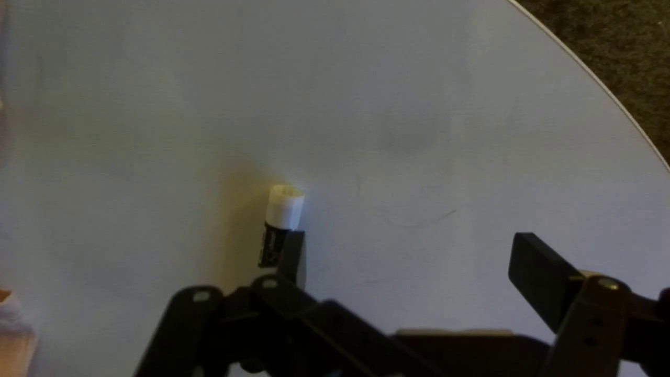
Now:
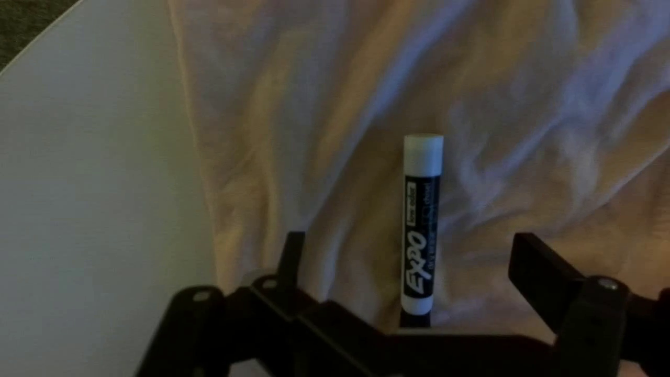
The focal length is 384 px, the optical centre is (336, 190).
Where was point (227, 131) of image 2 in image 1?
out of view
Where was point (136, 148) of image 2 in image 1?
out of view
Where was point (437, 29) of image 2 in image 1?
out of view
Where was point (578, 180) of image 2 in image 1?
out of view
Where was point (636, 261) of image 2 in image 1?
out of view
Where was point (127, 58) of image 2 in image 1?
out of view
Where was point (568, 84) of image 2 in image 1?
out of view
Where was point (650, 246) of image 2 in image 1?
out of view
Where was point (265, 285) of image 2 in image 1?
on the gripper
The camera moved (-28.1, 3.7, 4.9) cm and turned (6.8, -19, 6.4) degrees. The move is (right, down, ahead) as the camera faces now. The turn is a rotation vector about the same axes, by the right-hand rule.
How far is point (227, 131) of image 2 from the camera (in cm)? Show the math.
Same point in image 1: out of view, so can't triangulate
Depth by eye ≈ 20.9 cm
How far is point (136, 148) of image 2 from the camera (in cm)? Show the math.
Same point in image 1: out of view, so can't triangulate
Depth by eye ≈ 23.0 cm
